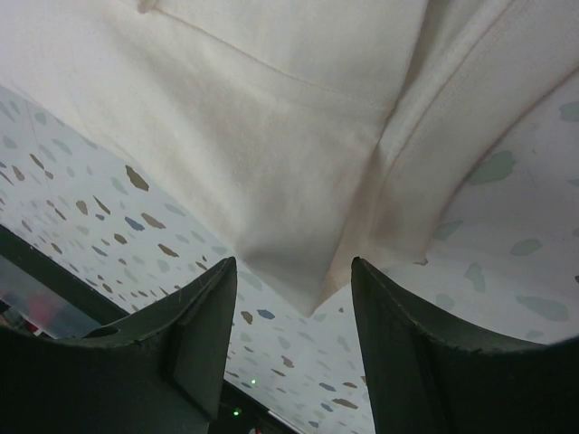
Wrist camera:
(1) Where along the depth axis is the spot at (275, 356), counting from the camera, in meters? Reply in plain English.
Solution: Somewhere near 0.320 m.
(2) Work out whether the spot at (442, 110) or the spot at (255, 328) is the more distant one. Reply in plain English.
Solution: The spot at (255, 328), I'd say.
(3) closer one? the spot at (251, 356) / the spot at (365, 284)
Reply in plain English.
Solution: The spot at (365, 284) is closest.
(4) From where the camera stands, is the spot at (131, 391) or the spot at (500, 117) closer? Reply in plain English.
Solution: That's the spot at (131, 391).
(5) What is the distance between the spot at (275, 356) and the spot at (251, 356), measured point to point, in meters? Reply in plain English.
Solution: Approximately 0.040 m.
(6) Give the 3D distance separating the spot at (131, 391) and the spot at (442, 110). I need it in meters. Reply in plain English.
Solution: They're about 0.111 m apart.
